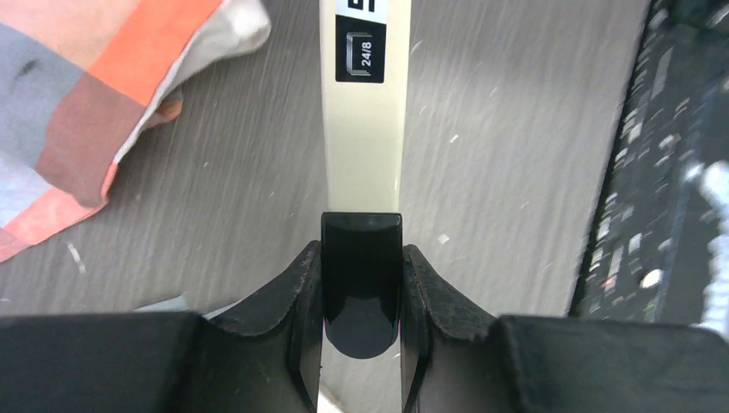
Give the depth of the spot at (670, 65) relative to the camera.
It's roughly 12.1 inches from the lens.

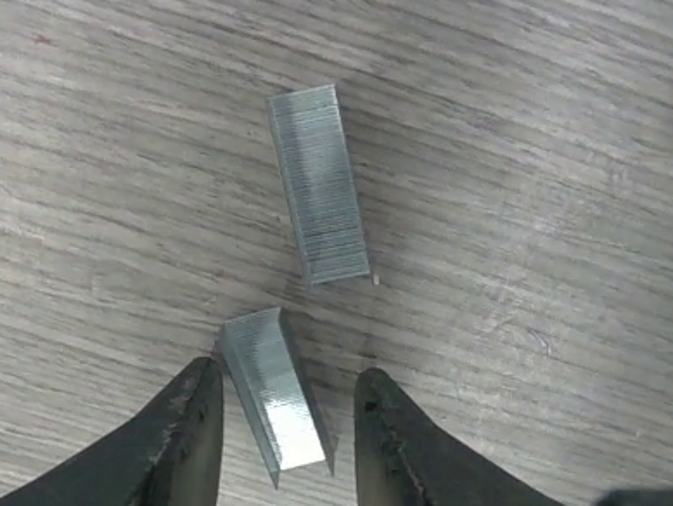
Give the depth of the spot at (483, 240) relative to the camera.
It's roughly 5.6 inches from the lens.

